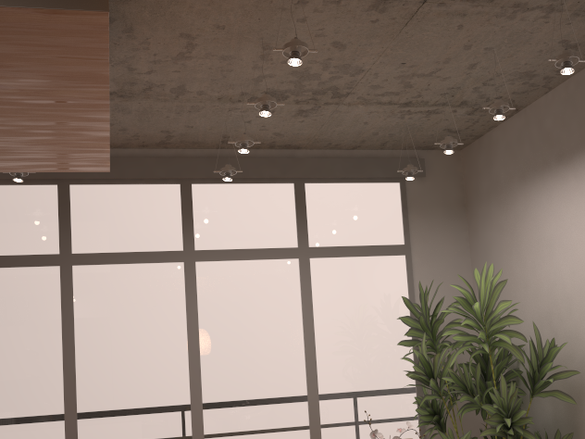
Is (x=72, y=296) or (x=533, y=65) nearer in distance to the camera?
(x=533, y=65)

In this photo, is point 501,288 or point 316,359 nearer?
point 501,288

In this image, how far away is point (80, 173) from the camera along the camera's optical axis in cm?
702

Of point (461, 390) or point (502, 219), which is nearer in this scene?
point (461, 390)

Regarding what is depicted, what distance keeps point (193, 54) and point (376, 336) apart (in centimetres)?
328

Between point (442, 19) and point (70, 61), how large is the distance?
98.3 inches

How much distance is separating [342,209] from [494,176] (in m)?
1.40

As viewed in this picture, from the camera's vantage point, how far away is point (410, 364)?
7356mm

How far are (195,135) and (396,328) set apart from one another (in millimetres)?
2482

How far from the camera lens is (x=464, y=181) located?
25.6 feet

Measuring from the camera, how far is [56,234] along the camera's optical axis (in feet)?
22.7

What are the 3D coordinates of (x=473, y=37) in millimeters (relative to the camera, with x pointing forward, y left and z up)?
(5169, -1139, 1139)

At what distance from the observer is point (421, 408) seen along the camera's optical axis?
670cm

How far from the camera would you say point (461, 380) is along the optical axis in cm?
596

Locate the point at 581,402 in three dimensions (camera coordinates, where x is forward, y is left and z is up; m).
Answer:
(5.85, -2.13, -1.34)

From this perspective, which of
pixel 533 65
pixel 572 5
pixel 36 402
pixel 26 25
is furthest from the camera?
pixel 36 402

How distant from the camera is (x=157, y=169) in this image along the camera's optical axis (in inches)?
282

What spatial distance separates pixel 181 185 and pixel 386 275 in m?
2.01

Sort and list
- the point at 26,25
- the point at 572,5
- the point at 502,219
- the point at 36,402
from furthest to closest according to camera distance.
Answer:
the point at 502,219, the point at 36,402, the point at 572,5, the point at 26,25

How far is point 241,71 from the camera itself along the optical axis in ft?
18.2

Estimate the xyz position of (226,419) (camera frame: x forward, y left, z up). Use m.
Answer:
(6.92, 0.57, -1.70)

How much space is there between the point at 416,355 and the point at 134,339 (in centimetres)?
236

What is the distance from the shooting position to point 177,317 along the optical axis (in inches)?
275
